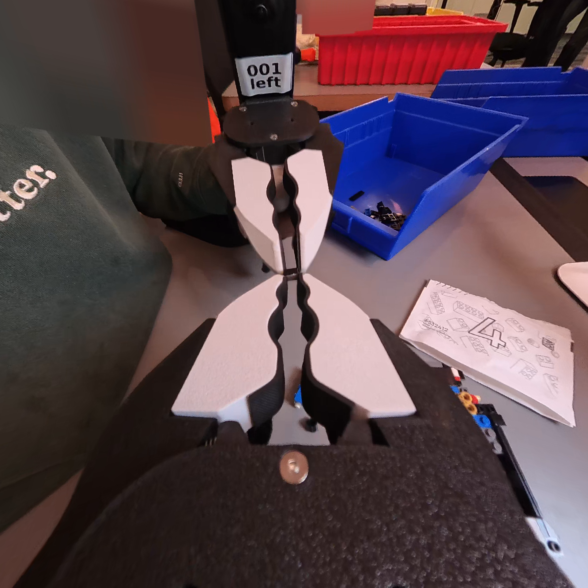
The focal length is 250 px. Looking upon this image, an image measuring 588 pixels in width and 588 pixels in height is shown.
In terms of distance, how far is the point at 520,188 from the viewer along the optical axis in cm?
42.3

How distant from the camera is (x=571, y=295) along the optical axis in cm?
27.9

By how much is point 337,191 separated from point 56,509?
1.580 feet

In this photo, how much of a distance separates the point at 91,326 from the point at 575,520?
377mm

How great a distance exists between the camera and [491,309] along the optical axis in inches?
10.36

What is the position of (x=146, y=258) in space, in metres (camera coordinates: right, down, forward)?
(-0.162, -0.038, 0.270)

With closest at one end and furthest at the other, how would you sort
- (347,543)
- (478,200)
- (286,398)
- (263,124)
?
(347,543) < (263,124) < (286,398) < (478,200)

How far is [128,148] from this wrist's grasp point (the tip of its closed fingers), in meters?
0.299

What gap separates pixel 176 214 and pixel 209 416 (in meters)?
0.350

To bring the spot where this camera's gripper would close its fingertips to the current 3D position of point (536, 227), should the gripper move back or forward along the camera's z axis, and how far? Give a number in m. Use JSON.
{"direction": "forward", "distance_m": 0.212}

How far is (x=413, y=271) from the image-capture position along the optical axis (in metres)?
0.308

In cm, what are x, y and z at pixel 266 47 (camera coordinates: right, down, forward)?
(-1.7, -15.7, 15.7)

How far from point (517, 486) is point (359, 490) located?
0.192 m

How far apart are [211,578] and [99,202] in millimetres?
278

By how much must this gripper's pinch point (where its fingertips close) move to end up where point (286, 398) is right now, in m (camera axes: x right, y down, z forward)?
(-0.006, 0.100, 0.073)

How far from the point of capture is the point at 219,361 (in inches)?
3.05

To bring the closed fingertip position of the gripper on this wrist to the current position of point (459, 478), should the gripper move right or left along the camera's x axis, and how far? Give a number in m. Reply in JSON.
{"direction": "right", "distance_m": 0.035}

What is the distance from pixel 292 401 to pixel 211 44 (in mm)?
1141

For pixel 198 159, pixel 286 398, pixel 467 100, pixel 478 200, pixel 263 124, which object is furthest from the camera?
pixel 467 100

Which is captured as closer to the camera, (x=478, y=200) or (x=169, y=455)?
(x=169, y=455)

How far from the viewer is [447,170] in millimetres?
445

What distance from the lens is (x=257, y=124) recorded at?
0.182 m

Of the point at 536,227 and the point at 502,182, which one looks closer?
the point at 536,227

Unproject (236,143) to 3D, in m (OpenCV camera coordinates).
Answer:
(-0.041, -0.108, 0.177)

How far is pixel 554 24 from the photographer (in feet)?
7.431

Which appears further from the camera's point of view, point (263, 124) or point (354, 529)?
point (263, 124)

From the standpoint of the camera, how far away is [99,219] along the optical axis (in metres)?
0.212
